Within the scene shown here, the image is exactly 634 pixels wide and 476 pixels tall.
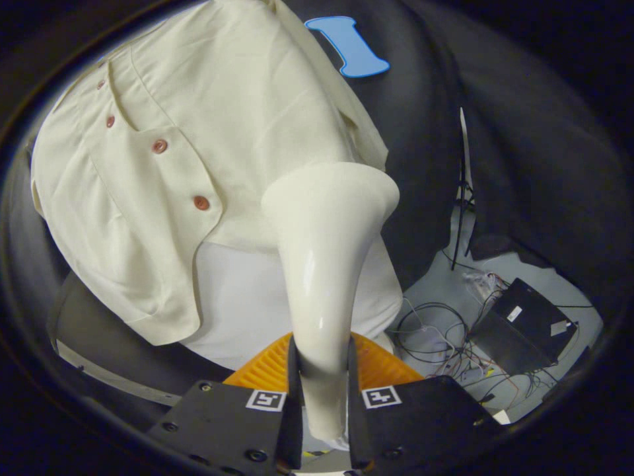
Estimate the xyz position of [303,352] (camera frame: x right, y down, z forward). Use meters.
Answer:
(-0.008, 0.076, 0.109)

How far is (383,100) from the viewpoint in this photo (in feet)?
1.480

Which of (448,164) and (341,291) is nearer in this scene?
(341,291)

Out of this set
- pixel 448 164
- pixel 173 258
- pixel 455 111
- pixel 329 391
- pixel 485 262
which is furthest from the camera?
pixel 485 262

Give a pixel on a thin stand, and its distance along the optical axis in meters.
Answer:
[463,192], 0.879 meters

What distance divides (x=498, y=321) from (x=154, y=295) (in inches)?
33.48

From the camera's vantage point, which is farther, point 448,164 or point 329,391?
point 448,164

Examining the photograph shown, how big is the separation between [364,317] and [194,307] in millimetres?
235

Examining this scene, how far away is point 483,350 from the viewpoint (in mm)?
605

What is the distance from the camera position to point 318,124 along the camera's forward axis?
0.166 metres

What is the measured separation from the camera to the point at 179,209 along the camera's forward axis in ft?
0.564

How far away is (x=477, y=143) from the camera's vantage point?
1.901 ft

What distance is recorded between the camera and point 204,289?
0.223 m

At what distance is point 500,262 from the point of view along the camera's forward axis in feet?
2.905

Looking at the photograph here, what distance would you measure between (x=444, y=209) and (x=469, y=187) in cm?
26.6

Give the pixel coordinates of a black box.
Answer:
(524, 327)

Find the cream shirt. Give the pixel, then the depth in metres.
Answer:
(214, 132), 0.148 metres

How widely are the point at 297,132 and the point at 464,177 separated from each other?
99.0cm

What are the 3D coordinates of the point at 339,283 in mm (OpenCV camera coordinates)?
(12, 29, 116)

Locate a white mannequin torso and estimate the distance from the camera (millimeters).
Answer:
(240, 297), 235 millimeters

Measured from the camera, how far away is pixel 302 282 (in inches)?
4.67

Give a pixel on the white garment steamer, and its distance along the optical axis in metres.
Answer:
(325,264), 0.118 metres
